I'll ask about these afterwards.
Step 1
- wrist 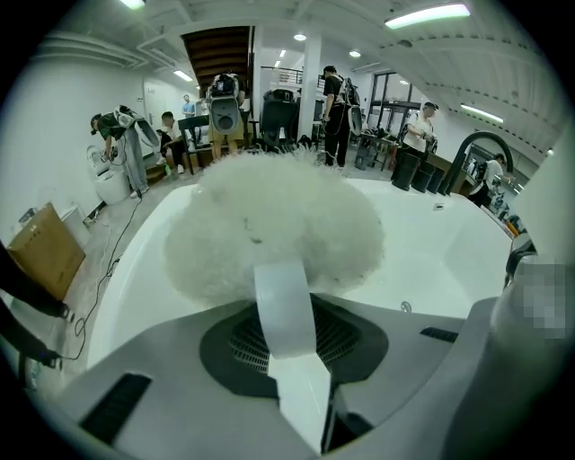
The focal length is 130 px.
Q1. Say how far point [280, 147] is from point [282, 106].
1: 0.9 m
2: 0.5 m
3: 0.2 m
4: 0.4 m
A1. 2: 0.5 m

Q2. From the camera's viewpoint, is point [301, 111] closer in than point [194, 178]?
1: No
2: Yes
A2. 1: No

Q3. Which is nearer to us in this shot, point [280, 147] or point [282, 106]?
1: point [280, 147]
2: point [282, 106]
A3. 2: point [282, 106]

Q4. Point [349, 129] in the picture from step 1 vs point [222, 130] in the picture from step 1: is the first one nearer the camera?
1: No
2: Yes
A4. 1: No

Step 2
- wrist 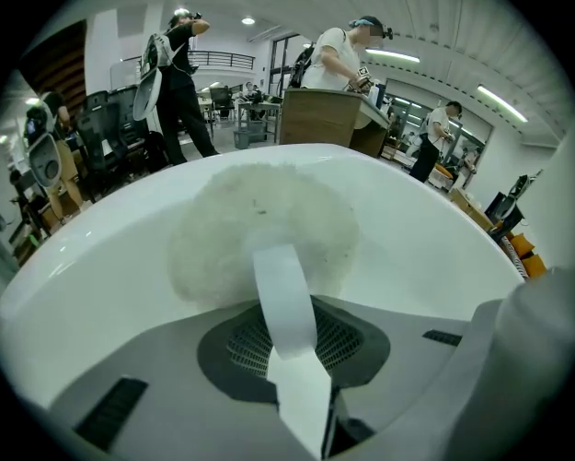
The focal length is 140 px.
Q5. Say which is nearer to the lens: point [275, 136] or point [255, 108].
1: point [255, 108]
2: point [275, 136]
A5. 1: point [255, 108]

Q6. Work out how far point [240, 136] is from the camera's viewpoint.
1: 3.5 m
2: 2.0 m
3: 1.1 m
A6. 2: 2.0 m

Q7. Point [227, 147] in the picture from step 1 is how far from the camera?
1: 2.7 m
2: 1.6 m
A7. 2: 1.6 m

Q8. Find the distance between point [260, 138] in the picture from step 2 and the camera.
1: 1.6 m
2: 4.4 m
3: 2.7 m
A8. 3: 2.7 m

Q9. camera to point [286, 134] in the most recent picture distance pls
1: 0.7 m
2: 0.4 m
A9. 1: 0.7 m

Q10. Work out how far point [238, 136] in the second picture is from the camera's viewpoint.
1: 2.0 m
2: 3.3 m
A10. 1: 2.0 m

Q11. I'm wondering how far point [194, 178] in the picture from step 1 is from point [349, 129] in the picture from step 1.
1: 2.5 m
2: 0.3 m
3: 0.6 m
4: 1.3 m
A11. 1: 2.5 m

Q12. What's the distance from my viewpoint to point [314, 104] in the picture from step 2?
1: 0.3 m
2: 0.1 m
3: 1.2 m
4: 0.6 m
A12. 4: 0.6 m

